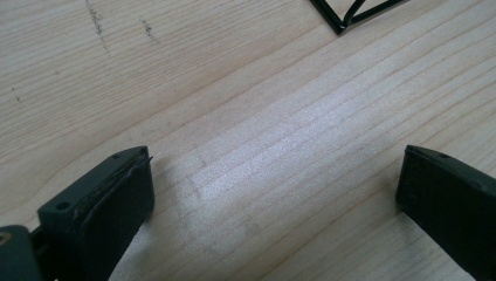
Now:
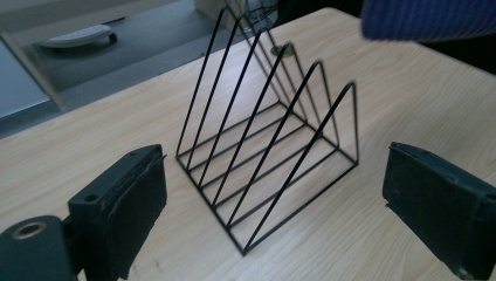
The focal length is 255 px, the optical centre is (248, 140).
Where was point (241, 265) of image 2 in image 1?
[331, 52]
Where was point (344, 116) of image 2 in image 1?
out of view
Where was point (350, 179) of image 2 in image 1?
out of view
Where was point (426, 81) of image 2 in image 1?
out of view
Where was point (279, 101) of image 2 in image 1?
out of view
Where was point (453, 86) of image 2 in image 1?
out of view
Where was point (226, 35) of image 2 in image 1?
out of view
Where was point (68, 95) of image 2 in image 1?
out of view
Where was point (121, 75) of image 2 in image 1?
out of view
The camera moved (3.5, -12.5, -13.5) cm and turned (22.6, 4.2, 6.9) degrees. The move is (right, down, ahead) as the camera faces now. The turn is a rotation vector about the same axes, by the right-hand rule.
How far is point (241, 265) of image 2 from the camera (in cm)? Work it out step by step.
Match in image 1: (331, 52)
Lens distortion: small
Without the rotation = (331, 52) rotated by (-22.6, -4.2, -6.9) degrees = (302, 149)
Shift in y = 149 - 265 = -116 px
Pixels from centre = 149 - 140 = 9 px
Depth = (focal length * move down - pixels from centre * move ahead) / shift = (255 * (-12.5) - 9 * (-13.5)) / (-116) = (-3187.5 - (-121.5)) / (-116) = -3066 / (-116) = 26.4 cm
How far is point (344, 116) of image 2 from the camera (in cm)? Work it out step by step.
Match in image 1: out of view, so can't triangulate
Estimated depth: about 40.1 cm
